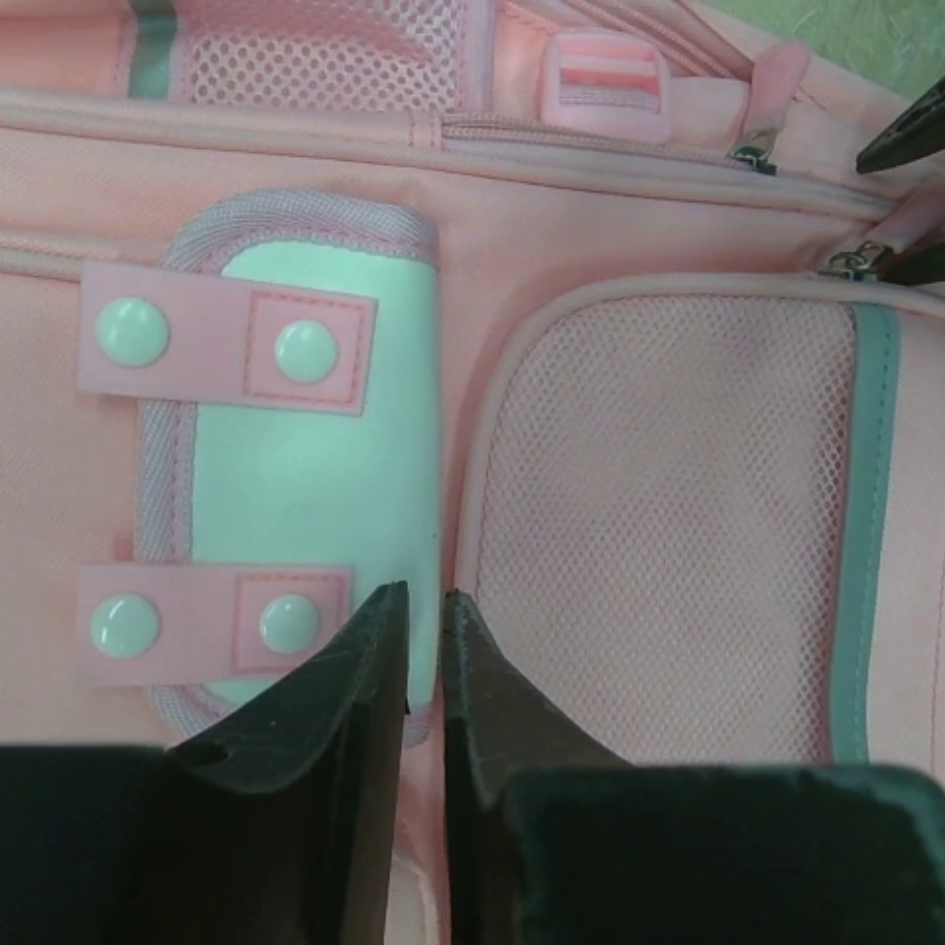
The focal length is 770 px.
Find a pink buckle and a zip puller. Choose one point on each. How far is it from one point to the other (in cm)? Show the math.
Pink buckle: at (605, 79), depth ≈ 19.2 cm
Zip puller: at (780, 69), depth ≈ 20.0 cm
Difference across the image ≈ 4.8 cm
Depth difference = 20.0 - 19.2 = 0.8 cm
Straight-line distance = √(difference across the image² + depth difference²) = √(4.8² + 0.8²) = 4.9 cm
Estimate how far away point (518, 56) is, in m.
0.202
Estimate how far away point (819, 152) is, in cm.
19.8
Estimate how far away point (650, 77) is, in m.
0.194
